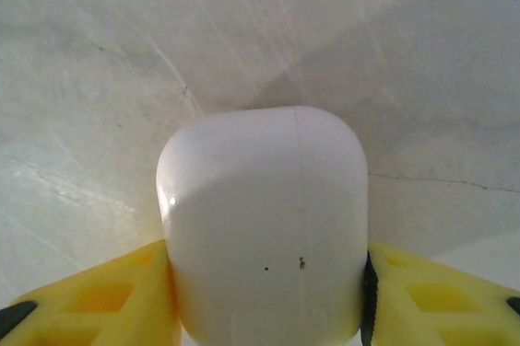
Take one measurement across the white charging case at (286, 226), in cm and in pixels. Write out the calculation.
Real size ~ 4.2 cm
Opposite edges: (163, 226), (366, 226)
Size in pixels = 366 - 163 = 203 px
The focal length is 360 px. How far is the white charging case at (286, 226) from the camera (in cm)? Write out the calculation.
Distance = focal length * real size / size in pixels = 360 * 4.2 / 203 = 7.4 cm
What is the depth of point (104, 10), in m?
0.08
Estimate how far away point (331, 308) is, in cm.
7.5
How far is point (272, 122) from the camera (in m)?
0.07
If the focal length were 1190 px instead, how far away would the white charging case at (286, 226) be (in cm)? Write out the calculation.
Distance = focal length * real size / size in pixels = 1190 * 4.2 / 203 = 24.6 cm
